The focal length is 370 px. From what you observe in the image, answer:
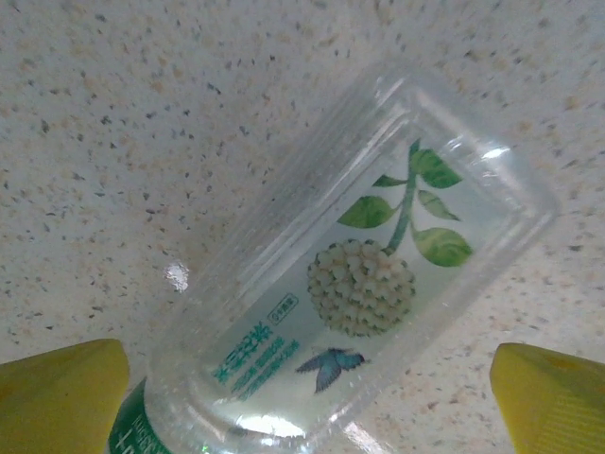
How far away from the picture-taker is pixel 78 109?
0.133 meters

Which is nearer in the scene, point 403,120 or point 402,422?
point 403,120

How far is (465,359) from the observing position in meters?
0.145

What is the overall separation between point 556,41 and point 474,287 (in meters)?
0.091

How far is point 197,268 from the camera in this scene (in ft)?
0.465

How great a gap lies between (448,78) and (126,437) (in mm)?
155

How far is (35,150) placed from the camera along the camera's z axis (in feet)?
0.445

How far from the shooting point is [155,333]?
146mm

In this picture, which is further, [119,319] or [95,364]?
[119,319]

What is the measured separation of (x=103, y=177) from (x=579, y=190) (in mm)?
176

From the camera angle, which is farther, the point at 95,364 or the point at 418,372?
the point at 418,372

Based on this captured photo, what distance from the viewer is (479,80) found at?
12.8 cm

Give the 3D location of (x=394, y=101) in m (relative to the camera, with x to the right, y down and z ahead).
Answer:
(0.033, -0.044, 0.130)

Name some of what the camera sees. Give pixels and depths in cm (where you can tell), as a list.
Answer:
- speckled tabletop (113, 113): 13.3 cm
- clear bottle (351, 274)

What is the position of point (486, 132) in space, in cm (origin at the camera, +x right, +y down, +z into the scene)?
(6.6, -3.3, 13.1)

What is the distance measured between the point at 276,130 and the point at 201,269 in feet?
0.195

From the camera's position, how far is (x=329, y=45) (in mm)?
127

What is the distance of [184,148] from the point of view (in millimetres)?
134
